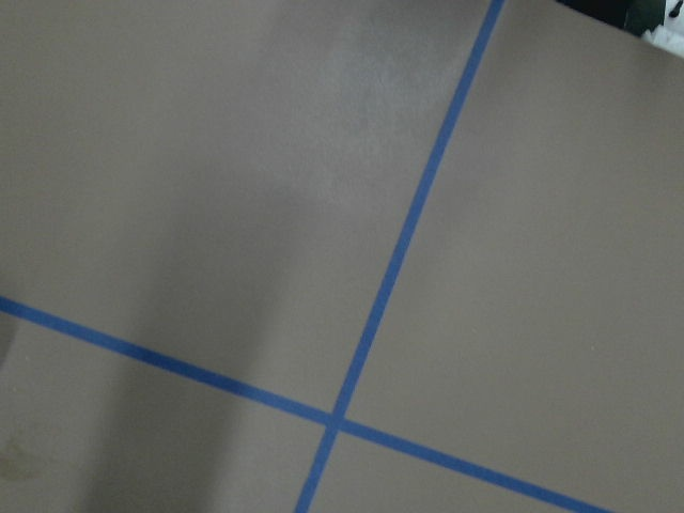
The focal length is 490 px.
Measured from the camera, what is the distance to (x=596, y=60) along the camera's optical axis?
429mm

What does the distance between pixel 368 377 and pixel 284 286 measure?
95 mm

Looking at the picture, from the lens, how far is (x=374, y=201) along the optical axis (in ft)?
1.294

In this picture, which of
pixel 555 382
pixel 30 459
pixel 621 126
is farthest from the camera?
pixel 621 126

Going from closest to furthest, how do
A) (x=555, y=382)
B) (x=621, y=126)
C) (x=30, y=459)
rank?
1. (x=30, y=459)
2. (x=555, y=382)
3. (x=621, y=126)

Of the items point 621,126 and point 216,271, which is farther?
point 621,126

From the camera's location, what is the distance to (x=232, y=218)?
38.0 cm

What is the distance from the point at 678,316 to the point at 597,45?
0.244m

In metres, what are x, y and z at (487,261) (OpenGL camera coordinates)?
(0.118, -0.005, -0.400)

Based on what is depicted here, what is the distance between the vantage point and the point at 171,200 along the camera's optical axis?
376mm

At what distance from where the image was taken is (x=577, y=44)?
0.428m

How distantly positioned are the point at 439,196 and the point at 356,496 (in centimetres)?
24.2

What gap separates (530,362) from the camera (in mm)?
397

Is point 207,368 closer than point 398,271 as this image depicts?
Yes

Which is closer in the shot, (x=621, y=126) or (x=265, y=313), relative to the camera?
(x=265, y=313)

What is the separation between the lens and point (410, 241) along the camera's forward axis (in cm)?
39.5

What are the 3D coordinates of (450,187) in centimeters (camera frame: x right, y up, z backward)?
(8.8, 5.5, -40.3)

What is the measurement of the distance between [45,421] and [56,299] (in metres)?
0.087

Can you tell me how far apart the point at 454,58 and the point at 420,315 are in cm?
21.7

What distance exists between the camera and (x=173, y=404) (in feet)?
1.190

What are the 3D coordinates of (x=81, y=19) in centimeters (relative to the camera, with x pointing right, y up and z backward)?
(-20.3, 18.3, -38.2)

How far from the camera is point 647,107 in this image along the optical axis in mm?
430

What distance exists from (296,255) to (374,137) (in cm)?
11.5
